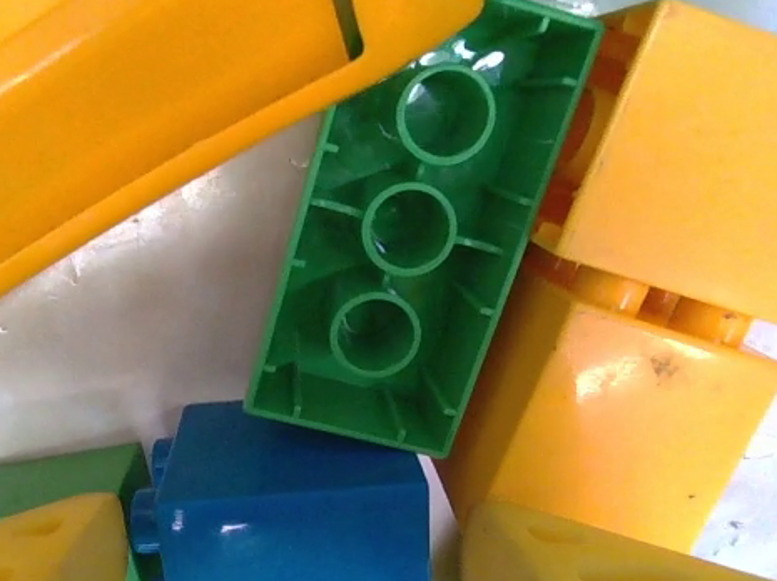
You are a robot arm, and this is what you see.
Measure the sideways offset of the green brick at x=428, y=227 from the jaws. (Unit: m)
0.019 m right
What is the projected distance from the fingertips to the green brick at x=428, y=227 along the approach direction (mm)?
20 mm
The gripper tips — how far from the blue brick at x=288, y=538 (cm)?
0.2 cm
